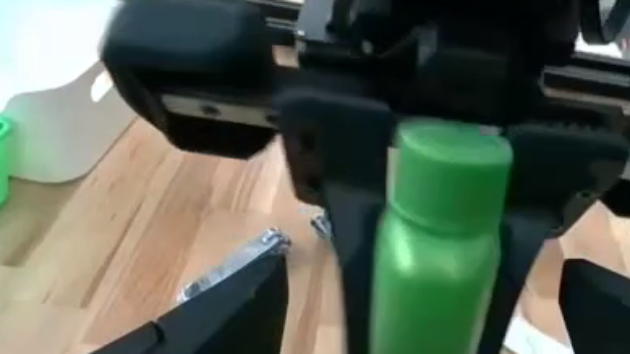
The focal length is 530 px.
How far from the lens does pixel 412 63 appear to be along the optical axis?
14.5cm

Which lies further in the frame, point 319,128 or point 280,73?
point 280,73

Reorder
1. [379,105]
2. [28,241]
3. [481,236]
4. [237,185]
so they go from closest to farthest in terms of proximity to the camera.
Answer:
[481,236]
[379,105]
[28,241]
[237,185]

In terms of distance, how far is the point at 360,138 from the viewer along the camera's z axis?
0.429 feet

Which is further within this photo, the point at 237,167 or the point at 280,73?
the point at 237,167

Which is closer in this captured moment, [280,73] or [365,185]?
[365,185]

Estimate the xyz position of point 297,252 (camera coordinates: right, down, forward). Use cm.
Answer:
(-1.1, 5.2, 35.8)

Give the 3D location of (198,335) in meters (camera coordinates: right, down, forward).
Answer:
(-0.016, 0.021, 0.072)

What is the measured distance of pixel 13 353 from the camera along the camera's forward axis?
289 mm

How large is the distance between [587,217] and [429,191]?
1.230 ft

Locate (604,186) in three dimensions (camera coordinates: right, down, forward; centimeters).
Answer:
(7.6, 0.2, 12.9)

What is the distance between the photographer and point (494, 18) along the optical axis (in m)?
0.14

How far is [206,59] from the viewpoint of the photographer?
0.14 metres

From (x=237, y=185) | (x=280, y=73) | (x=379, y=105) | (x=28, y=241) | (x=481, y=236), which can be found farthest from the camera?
(x=237, y=185)

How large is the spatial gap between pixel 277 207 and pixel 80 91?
0.489 feet

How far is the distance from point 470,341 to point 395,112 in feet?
0.23

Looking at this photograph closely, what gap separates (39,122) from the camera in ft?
1.16

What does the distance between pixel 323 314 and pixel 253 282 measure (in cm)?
23.8

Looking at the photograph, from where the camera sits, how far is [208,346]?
0.07 m

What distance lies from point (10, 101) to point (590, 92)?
21.77 inches

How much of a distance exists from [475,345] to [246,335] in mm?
52

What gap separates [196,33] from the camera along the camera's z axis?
0.14 meters

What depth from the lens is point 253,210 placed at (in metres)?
0.39
